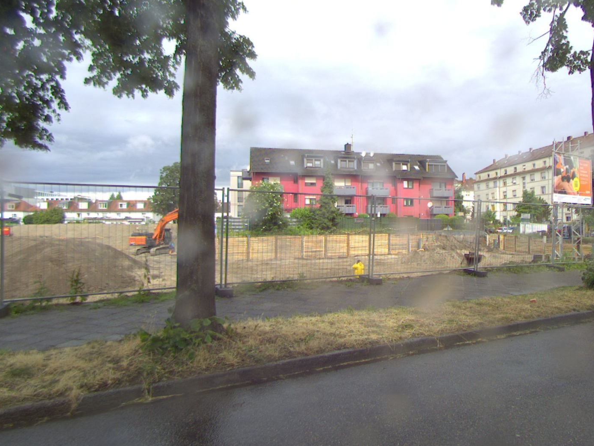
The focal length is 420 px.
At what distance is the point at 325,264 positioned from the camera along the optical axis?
35479mm

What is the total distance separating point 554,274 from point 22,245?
2896 cm

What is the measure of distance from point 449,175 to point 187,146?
70.3 metres

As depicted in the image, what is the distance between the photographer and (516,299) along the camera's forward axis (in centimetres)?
720

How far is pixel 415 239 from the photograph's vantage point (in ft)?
178

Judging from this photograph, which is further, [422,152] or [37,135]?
[422,152]

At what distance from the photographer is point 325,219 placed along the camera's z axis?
4991 cm

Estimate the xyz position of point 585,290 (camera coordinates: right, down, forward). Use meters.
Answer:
(5.74, 1.30, 7.84)

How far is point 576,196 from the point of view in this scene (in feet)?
56.7

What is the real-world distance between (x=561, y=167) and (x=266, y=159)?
170 feet

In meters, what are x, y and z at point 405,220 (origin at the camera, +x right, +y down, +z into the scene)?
(14.64, -0.41, 55.19)

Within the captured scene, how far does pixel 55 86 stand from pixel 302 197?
191 feet

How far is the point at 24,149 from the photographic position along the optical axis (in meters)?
5.88

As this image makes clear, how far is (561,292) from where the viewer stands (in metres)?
7.83

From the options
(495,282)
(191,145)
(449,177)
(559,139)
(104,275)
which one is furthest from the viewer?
(449,177)

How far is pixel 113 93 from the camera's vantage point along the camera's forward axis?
21.3 feet

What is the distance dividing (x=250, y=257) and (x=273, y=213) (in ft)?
18.1

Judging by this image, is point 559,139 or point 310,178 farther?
point 310,178

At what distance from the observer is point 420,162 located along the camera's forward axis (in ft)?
230

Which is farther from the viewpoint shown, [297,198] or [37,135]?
[297,198]

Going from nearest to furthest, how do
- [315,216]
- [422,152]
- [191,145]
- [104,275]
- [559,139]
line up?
[191,145], [559,139], [104,275], [315,216], [422,152]

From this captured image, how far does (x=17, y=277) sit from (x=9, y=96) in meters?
23.5

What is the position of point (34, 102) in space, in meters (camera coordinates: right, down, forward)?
(-3.37, -1.50, 5.84)
